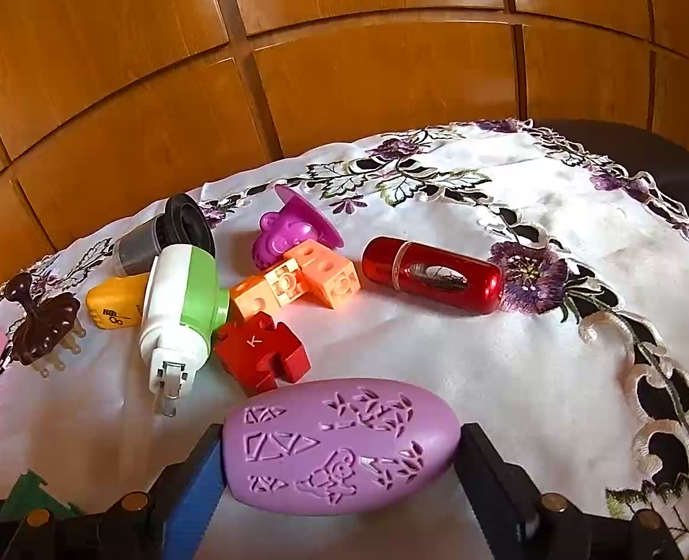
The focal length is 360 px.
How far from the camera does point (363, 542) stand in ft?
0.295

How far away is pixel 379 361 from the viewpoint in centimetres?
15.3

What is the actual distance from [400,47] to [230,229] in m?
0.343

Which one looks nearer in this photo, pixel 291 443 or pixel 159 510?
pixel 159 510

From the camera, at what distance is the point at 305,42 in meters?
0.390

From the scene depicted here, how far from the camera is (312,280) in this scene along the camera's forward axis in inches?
7.20

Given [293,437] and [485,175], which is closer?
[293,437]

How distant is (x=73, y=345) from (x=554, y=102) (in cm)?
69.5

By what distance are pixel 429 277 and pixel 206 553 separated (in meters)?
0.149

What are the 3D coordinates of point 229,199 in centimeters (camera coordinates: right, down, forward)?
(-11.4, -8.3, 34.6)

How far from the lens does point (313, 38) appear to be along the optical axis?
0.389 meters

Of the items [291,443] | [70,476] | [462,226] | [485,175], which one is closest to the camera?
[291,443]

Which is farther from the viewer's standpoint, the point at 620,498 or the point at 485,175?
the point at 485,175

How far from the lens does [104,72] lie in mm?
338

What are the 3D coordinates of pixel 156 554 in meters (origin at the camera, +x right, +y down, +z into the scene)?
(-0.040, 0.056, 0.052)

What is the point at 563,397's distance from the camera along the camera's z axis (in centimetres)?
11.6

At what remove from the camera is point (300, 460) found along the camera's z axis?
8.8cm

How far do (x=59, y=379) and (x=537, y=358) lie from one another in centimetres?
27.3

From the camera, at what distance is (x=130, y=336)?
197 millimetres

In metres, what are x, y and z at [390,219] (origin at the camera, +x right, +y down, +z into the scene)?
(0.032, -0.043, 0.253)

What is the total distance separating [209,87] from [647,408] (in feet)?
1.673

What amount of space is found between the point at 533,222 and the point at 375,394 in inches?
7.14

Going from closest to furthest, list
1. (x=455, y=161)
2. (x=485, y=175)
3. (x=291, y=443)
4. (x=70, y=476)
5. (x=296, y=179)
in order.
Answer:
(x=291, y=443) → (x=70, y=476) → (x=485, y=175) → (x=455, y=161) → (x=296, y=179)
